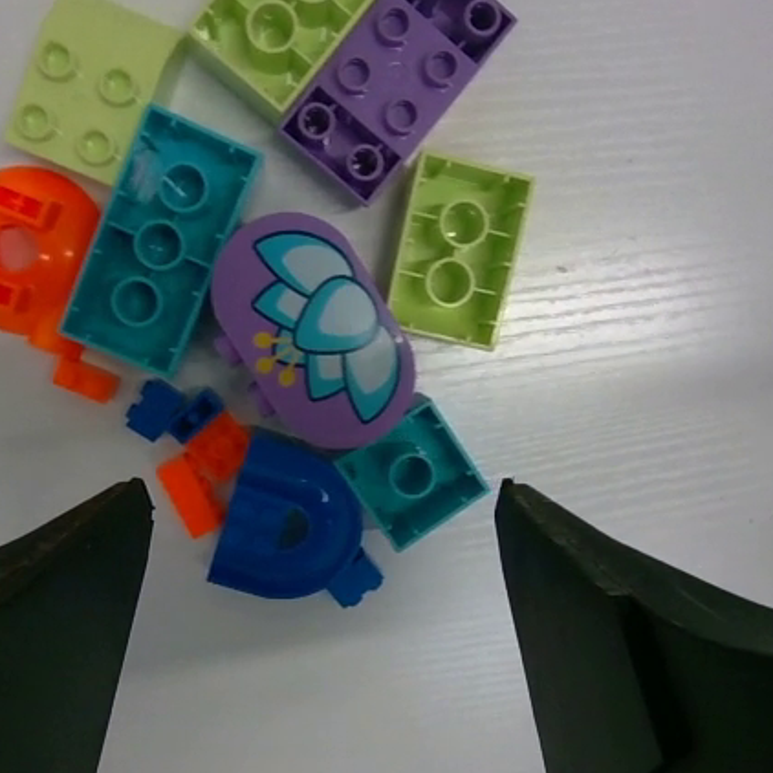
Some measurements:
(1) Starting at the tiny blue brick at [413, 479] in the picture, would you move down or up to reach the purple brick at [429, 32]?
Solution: up
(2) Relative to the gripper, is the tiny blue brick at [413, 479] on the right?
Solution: yep
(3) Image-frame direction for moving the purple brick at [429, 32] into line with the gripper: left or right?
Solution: left
